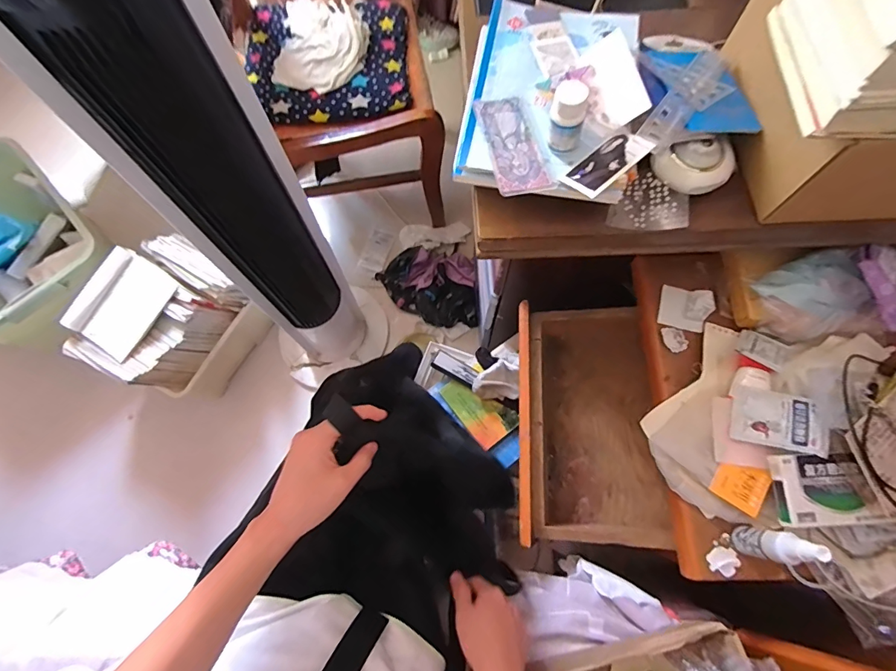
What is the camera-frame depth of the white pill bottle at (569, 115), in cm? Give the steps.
Edge pixels: (577, 79), (557, 152)
Physical span across the line of sight: about 7.4 cm
Span in the image = sqrt((577 - 557)^2 + (152 - 79)^2) = 76 px
Focal length: about 440 px
Depth = focal length * physical span / span in the image = 440 * 7.4 / 76 = 42.8 cm
